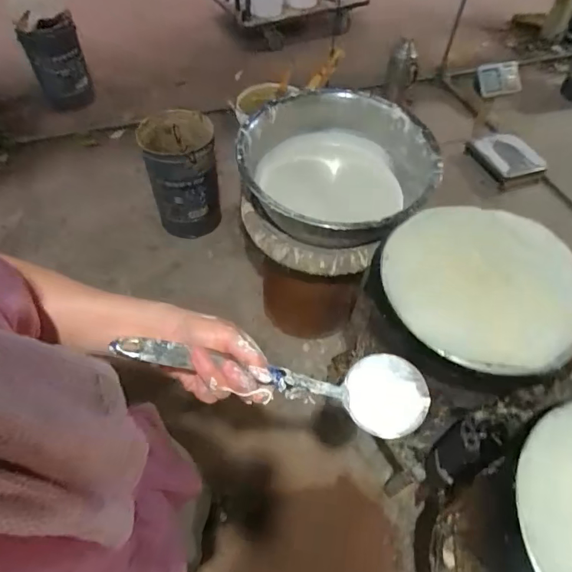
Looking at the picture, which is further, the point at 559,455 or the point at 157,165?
the point at 157,165

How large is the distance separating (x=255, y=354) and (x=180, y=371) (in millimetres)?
72

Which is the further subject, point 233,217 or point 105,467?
point 233,217

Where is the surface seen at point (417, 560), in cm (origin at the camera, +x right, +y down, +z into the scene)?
(37.1, 77.3, 121.8)

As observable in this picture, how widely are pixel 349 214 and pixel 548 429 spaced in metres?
0.791

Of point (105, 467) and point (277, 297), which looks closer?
point (105, 467)

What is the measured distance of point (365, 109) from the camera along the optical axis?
1.321 metres

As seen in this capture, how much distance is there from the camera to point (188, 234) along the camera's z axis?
72.74 inches

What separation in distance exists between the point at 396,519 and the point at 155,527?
1056 mm

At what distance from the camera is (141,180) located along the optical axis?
2.204 m

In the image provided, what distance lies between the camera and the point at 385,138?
4.384 feet

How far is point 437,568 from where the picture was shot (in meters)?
0.940

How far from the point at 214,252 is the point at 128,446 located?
6.024ft

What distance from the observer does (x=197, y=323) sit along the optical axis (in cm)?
40.4

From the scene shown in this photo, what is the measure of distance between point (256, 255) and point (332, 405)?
77.9 centimetres

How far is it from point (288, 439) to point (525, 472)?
2.996 feet

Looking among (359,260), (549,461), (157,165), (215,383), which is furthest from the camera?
(157,165)

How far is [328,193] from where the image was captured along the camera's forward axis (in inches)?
52.60

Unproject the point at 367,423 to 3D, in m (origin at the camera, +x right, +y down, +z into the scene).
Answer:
(0.092, 0.154, 0.485)

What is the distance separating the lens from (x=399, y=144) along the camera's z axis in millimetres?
1313

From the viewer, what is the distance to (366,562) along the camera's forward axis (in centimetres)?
115.8

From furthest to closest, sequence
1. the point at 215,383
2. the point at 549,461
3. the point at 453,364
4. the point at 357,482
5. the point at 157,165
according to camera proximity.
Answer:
the point at 157,165 > the point at 357,482 > the point at 453,364 > the point at 549,461 > the point at 215,383

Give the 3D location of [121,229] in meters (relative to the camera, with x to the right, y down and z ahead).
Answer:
(-0.850, -0.294, 2.232)
